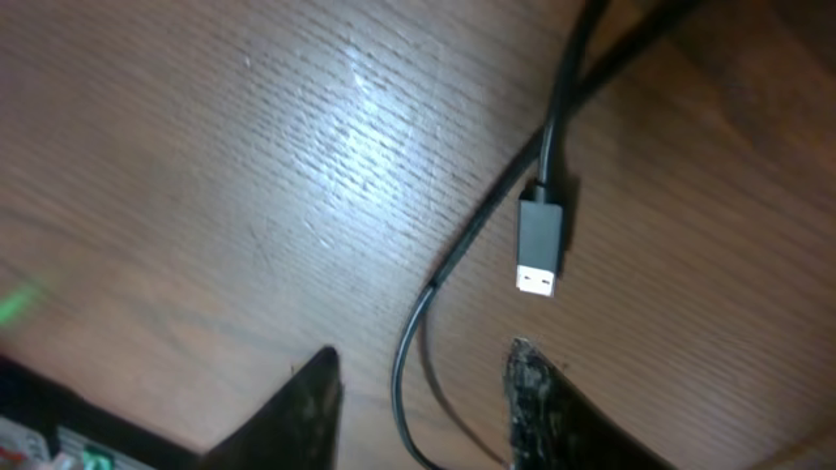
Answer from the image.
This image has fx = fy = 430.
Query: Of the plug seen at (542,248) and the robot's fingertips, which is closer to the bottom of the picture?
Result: the robot's fingertips
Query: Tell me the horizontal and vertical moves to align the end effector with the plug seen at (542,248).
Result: right by 4.3 centimeters / up by 0.7 centimeters
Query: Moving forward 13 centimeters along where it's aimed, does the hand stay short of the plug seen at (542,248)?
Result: no
